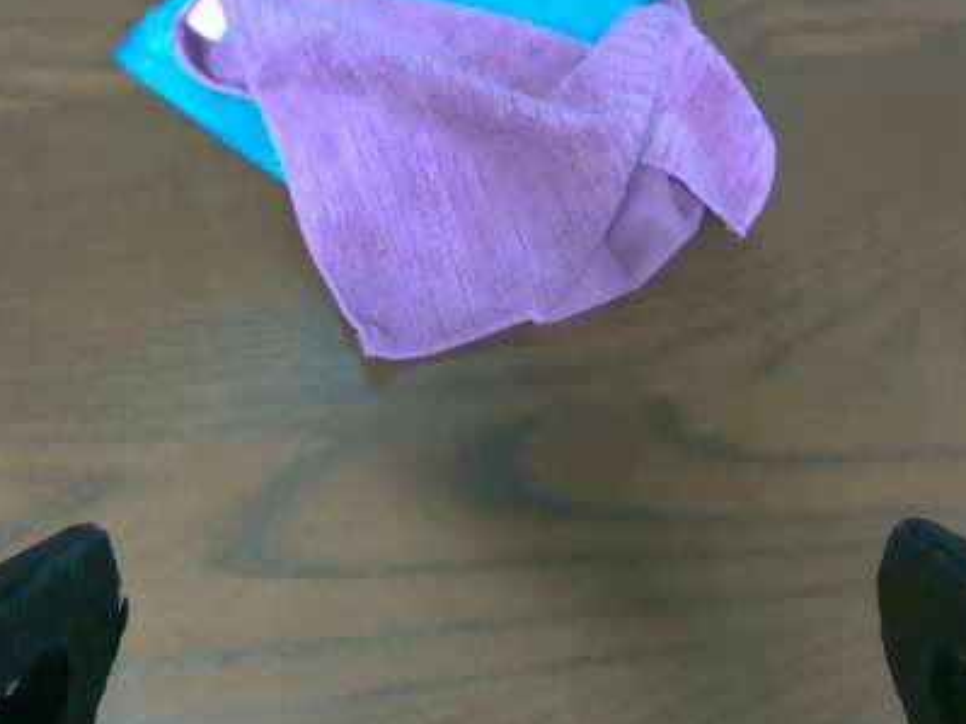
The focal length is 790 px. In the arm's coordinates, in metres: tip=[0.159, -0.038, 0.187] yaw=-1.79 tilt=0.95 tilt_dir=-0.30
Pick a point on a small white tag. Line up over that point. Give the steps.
Small white tag: pixel (207, 18)
Going straight down, the gripper lands at: (423, 680)
Error right in the image ≈ -0.114 m
Error up in the image ≈ 0.275 m
Image right, in the arm's axes = (cos(yaw), sin(yaw)) = (cos(-1.79), sin(-1.79)) = (-0.217, -0.976)
Image up, in the arm's axes = (-sin(yaw), cos(yaw)) = (0.976, -0.217)
Move = error right * image right + error up * image up = -0.114 * (-0.217, -0.976) + 0.275 * (0.976, -0.217) = (0.293, 0.052) m
Target = tip + move = (0.159, -0.038) + (0.293, 0.052) = (0.452, 0.014) m
Length of the move = sqrt(0.293^2 + 0.052^2) = 0.298 m
Lined up already (within 0.02 m)? 0.298 >= 0.02, so no
